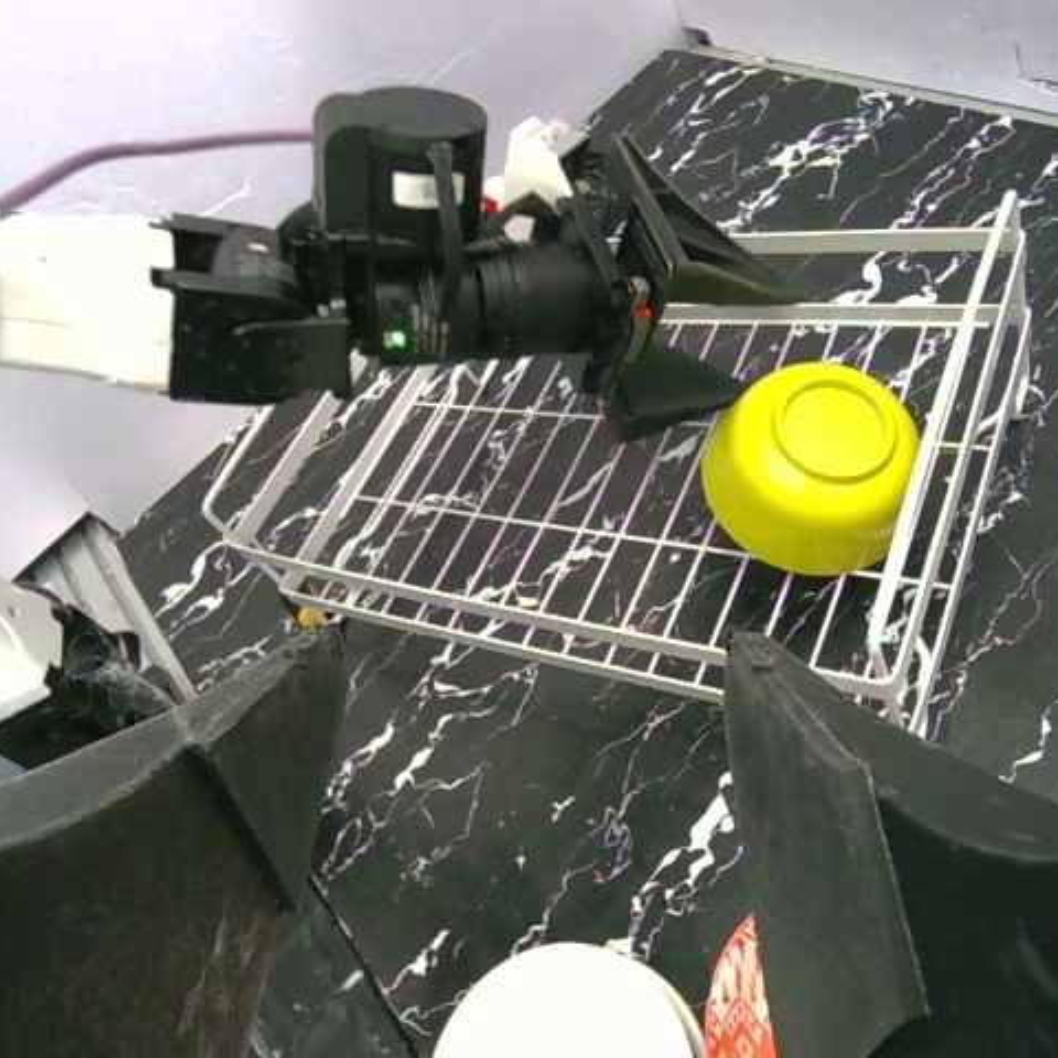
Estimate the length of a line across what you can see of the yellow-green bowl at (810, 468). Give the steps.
Real span ≈ 10.6 cm
Edges: (776, 566), (839, 361)
Apparent span = √((839 − 776)² + (566 − 361)²) = 214 px
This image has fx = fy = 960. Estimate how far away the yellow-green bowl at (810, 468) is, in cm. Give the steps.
Distance from the camera = focal length × real span ÷ apparent span = 960 × 10.6 ÷ 214 = 47.6 cm
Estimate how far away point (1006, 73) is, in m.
0.698
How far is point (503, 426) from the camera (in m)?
0.709
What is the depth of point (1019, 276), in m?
0.468
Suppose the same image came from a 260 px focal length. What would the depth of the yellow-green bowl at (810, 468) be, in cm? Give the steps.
Distance from the camera = focal length × real span ÷ apparent span = 260 × 10.6 ÷ 214 = 12.9 cm
